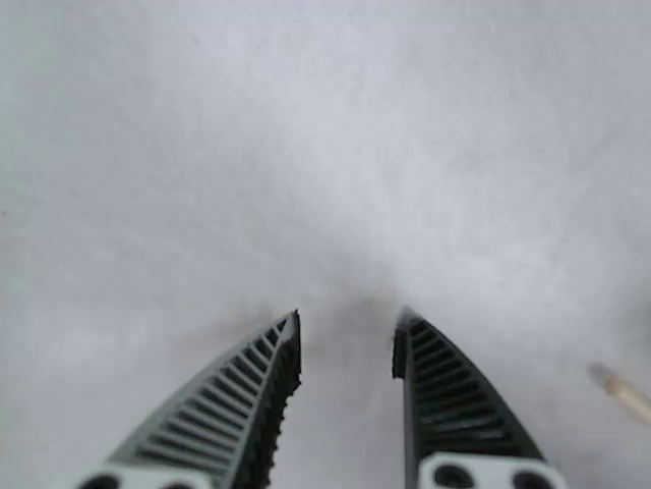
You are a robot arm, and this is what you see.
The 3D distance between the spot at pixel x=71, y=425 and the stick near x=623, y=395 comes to 0.138 m.
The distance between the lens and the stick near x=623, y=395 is 0.113 m.
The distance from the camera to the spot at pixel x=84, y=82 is 0.101 m.
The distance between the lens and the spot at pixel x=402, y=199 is 0.106 m.
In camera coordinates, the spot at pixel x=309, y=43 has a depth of 0.098 m.
